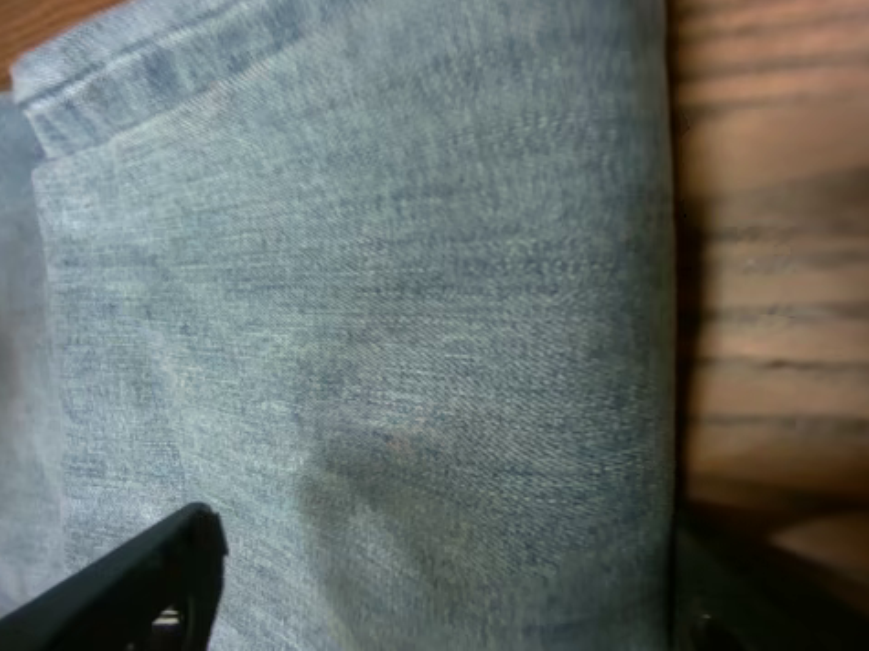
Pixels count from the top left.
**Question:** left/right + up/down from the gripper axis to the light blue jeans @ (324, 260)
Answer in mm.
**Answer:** left by 22; up by 34

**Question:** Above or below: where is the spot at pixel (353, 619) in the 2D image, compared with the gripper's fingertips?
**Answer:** below

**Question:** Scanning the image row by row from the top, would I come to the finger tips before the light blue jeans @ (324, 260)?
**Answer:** no

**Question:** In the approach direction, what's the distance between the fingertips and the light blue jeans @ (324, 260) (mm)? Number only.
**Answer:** 35

